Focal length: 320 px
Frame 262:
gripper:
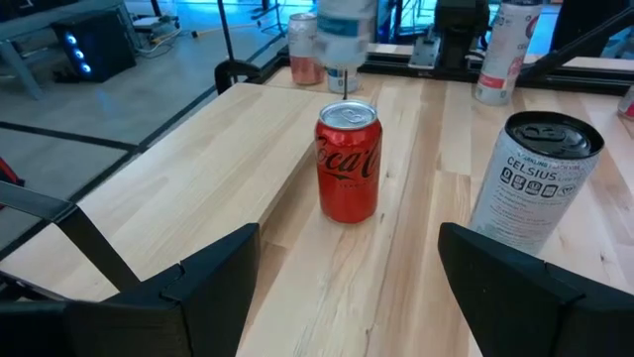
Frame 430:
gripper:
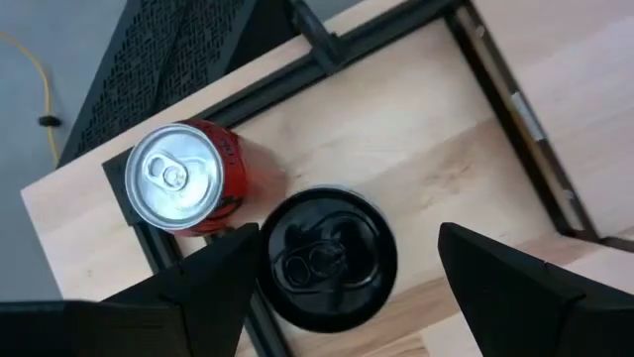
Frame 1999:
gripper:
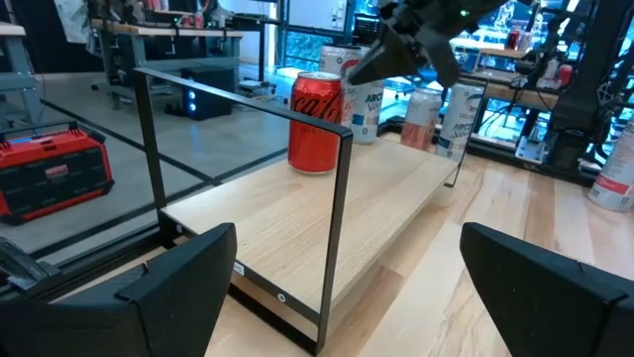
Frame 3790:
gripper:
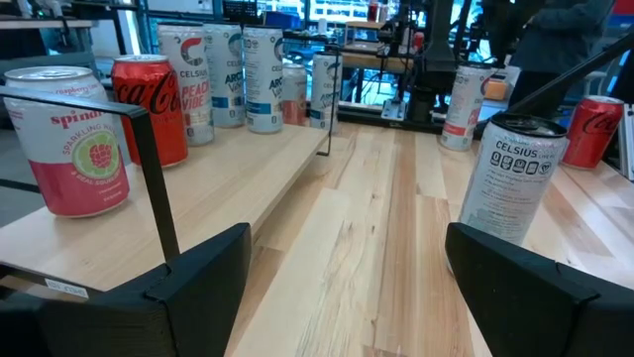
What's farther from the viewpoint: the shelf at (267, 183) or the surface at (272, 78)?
The surface at (272, 78), by depth.
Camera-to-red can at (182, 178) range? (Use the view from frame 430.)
The red can at (182, 178) sits about 0.18 m away.
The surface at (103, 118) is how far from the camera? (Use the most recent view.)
I'd estimate 0.26 m.
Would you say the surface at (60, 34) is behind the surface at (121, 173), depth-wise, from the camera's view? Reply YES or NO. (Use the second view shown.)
YES.
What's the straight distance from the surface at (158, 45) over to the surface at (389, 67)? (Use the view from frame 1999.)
Looks like 2.85 m.
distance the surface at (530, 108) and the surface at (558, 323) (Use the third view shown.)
Around 1.97 m, point to point.
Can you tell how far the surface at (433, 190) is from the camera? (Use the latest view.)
Close to 0.48 m.
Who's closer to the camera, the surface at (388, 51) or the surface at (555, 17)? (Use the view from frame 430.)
Going with the surface at (555, 17).
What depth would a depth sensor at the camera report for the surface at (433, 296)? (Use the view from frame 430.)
0.27 m or so.
